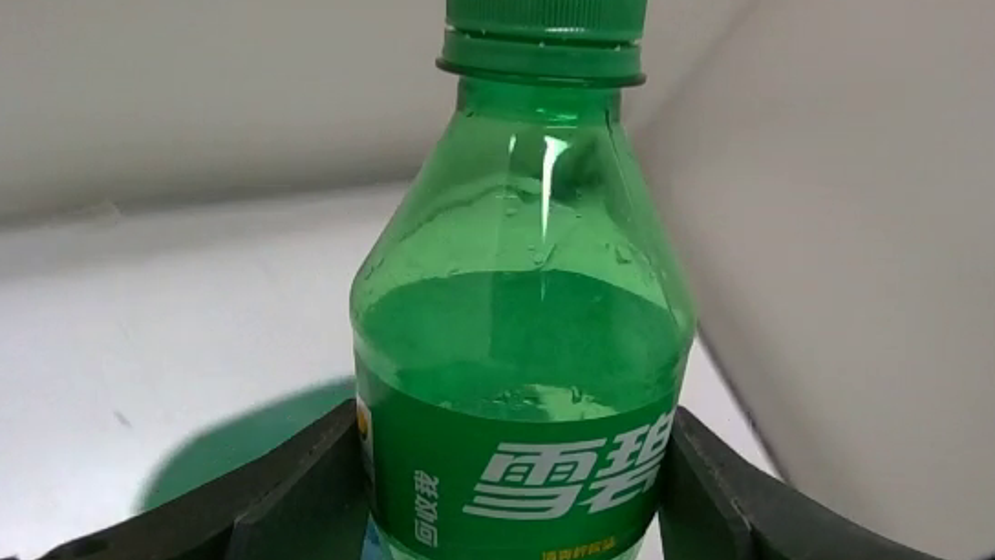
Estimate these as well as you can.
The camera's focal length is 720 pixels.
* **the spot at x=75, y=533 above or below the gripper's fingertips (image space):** below
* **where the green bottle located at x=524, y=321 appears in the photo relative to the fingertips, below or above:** above
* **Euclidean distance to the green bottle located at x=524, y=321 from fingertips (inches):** 2
